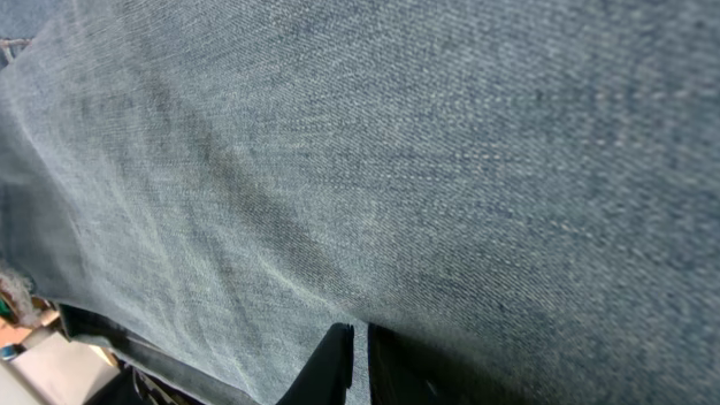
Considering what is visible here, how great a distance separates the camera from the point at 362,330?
3.61 inches

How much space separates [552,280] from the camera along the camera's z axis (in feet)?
0.202

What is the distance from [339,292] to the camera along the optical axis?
0.091 meters

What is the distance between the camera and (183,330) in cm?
15.4

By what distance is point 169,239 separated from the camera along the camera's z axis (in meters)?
0.137

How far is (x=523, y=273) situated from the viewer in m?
0.064

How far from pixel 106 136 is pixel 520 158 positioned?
14.7 centimetres

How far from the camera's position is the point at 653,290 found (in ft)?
0.176

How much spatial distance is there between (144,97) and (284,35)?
0.209ft

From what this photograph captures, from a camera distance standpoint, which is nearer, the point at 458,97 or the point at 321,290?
the point at 458,97

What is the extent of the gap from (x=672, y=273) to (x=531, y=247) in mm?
18

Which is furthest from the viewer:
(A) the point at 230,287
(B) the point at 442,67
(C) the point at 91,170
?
(C) the point at 91,170

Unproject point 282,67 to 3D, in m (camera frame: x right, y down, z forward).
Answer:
(-0.017, -0.030, 0.083)

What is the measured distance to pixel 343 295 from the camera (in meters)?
0.091

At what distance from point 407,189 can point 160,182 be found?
3.73 inches

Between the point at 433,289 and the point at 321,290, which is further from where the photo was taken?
the point at 321,290

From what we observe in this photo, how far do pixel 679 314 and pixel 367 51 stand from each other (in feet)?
0.212

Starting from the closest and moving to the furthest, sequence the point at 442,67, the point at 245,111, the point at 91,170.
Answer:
the point at 442,67
the point at 245,111
the point at 91,170

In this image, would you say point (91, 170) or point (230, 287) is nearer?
point (230, 287)

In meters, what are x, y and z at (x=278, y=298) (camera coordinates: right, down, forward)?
(-0.023, 0.028, 0.107)

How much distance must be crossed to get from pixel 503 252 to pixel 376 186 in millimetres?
27

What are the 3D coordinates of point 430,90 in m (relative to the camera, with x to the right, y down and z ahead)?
(0.012, -0.020, 0.065)

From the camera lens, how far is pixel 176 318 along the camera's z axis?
0.506 ft
